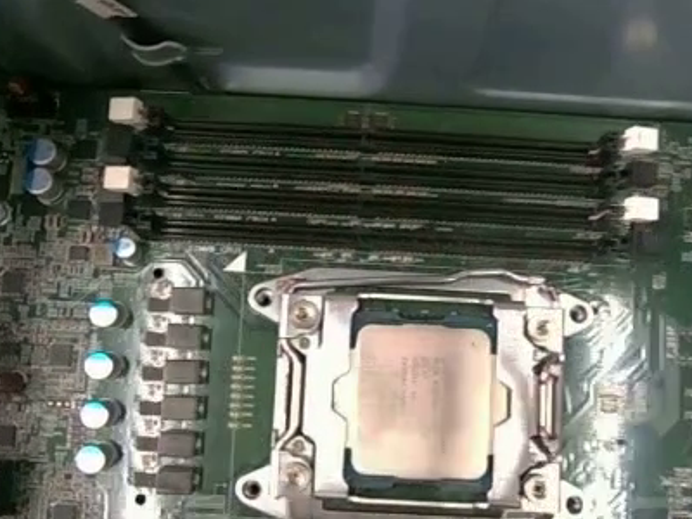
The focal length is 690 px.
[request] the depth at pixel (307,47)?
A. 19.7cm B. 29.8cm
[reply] A.
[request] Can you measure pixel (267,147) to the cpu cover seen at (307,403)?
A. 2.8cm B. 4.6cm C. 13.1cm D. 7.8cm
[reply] D.
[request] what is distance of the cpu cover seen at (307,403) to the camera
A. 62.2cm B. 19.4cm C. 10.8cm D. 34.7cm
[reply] B.
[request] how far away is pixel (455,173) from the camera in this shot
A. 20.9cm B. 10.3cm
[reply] A.
